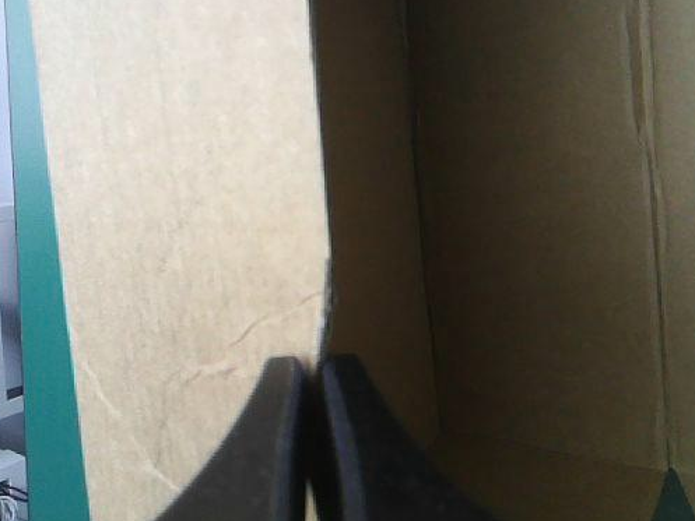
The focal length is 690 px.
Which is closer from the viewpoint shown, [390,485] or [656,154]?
[390,485]

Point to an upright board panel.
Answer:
[181, 204]

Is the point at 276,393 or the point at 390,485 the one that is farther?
the point at 276,393

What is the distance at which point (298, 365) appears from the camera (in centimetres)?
11.4

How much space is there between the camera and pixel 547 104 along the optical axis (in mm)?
255

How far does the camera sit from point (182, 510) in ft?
0.244

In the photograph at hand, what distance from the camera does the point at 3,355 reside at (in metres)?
2.144

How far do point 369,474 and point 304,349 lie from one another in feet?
0.138

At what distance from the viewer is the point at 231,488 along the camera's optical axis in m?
0.078

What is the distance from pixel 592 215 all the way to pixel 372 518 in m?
0.207

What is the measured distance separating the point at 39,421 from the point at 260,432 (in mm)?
529

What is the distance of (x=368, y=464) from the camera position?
0.083 m

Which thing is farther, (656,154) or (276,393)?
(656,154)

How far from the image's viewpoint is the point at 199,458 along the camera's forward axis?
0.142m

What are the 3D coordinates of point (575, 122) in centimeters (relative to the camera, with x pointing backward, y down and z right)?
(-25.3, -5.0, 8.2)

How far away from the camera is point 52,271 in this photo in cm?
51.0

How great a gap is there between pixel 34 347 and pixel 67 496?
0.394 ft

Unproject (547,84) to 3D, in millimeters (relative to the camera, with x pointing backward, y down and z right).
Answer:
(-255, -64, 73)
